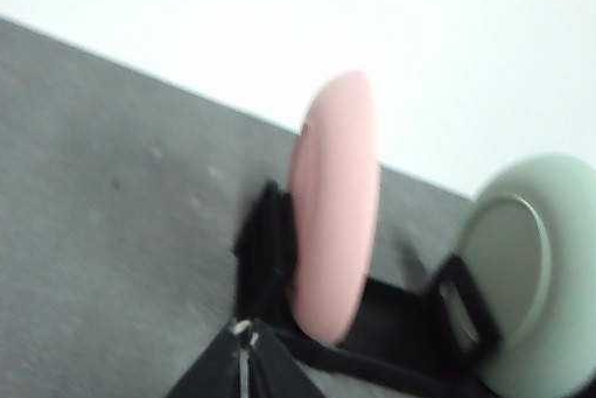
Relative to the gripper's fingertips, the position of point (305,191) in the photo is higher.
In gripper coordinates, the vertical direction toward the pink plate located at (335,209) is down.
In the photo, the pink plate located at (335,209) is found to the right of the gripper.
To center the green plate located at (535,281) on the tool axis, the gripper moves 0.199 meters right and 0.103 meters down.
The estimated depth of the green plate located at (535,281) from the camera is 0.367 meters.
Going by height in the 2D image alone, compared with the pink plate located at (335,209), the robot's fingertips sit lower.
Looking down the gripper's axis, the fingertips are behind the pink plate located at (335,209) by 0.195 meters.
